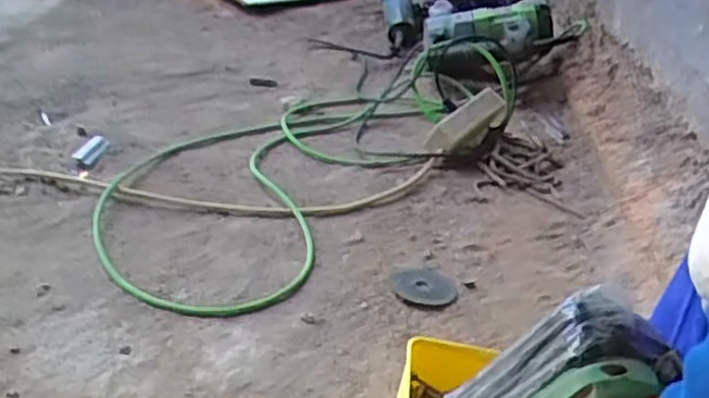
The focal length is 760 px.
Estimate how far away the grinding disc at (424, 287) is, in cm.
86.1
